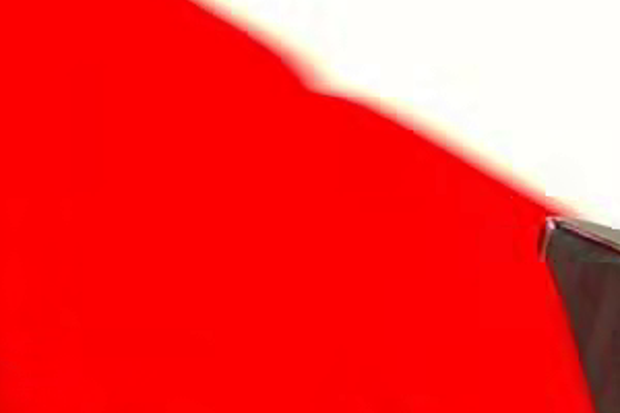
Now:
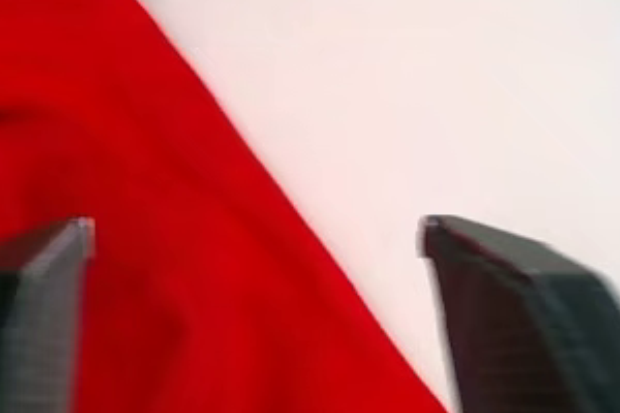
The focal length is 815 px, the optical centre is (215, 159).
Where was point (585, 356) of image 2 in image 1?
on the gripper
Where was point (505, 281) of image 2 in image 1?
on the gripper
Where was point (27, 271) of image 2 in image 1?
on the gripper
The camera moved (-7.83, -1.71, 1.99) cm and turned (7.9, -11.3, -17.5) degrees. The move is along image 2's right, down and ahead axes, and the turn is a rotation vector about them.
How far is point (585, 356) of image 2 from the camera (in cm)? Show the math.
Match in image 1: it moves with the camera, so can't triangulate
Estimated depth ≈ 6.5 cm
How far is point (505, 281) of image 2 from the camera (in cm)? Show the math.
Match in image 1: it moves with the camera, so can't triangulate
Estimated depth ≈ 7.6 cm
